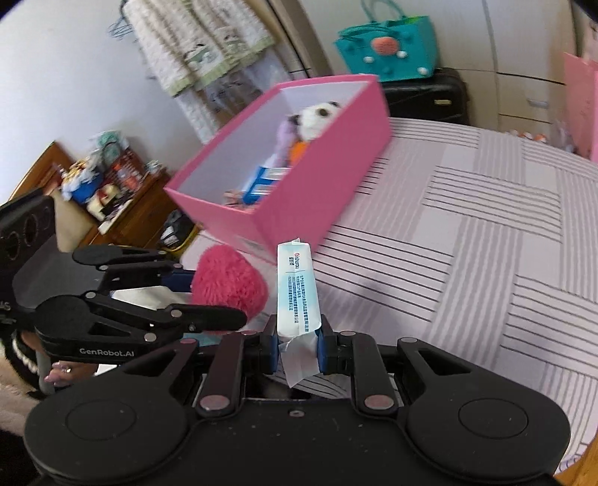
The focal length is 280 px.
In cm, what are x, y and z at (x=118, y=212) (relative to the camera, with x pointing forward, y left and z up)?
(114.7, 86.5, 23.1)

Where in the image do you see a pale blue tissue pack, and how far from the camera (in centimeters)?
(297, 290), 14.5 centimeters

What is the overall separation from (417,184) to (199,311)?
298 millimetres

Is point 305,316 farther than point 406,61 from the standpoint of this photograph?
No

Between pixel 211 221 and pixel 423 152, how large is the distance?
1.021 feet

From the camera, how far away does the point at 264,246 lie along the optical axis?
0.941 feet

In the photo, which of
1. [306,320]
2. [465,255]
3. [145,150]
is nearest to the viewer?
[306,320]

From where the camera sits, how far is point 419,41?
0.588 meters

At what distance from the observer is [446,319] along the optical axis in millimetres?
224

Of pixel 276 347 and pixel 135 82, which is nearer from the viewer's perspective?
pixel 276 347

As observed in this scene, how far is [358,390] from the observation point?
0.061 m

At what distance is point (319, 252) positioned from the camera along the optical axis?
1.073ft

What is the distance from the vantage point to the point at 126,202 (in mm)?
1169

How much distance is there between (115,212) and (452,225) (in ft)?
4.583

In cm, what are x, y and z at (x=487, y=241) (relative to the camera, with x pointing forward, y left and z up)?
(24.4, -20.2, 1.9)

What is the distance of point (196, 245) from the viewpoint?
439 mm

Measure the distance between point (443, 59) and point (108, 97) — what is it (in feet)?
5.467

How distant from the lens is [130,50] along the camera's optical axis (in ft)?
3.478
